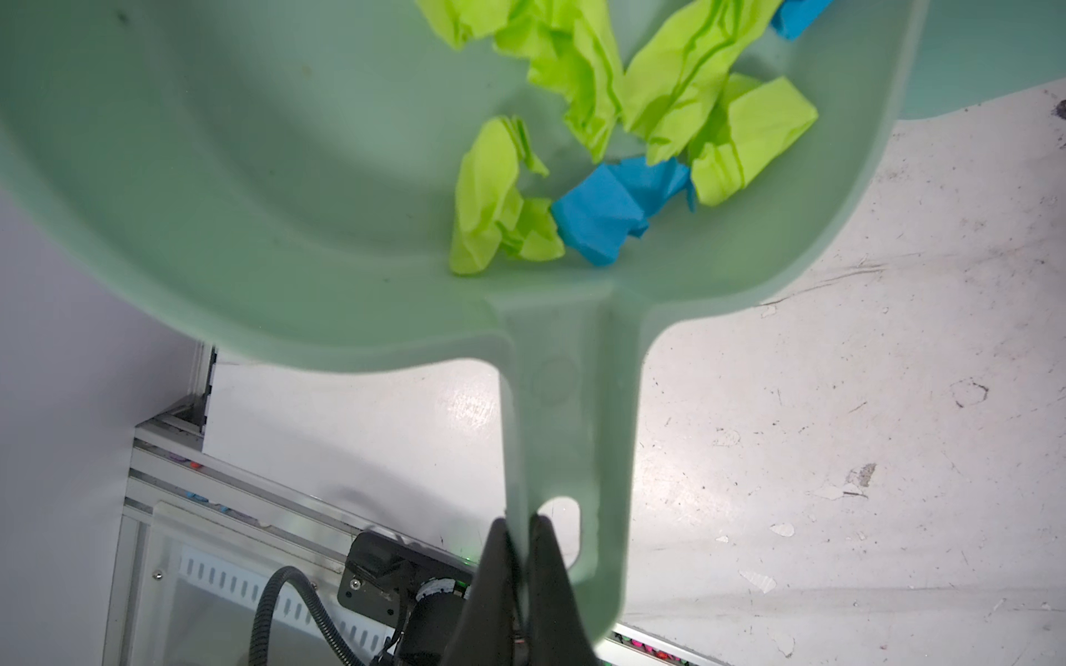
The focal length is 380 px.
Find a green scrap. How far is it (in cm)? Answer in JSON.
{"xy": [760, 116], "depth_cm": 8.9}
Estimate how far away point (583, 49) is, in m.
0.09
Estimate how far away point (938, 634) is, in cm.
29.6
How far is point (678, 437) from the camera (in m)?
0.29
